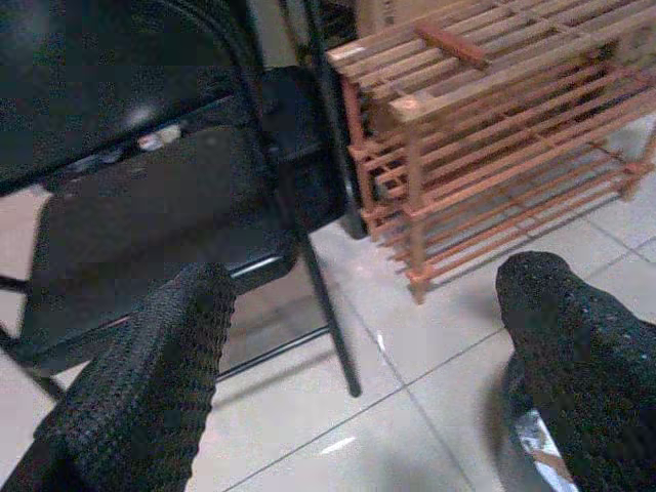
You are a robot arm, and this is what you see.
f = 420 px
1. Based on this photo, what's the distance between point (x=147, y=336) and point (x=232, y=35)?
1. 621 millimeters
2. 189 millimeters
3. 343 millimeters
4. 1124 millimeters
3.
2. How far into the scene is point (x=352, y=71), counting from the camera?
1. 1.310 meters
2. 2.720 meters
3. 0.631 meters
3.
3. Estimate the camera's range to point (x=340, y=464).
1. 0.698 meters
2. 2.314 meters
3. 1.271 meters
1.
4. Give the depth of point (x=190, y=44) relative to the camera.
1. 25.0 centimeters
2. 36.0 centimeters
2.
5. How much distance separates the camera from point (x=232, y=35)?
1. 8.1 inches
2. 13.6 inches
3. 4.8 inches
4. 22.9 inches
2.
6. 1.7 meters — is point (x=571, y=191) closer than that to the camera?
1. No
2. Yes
2.
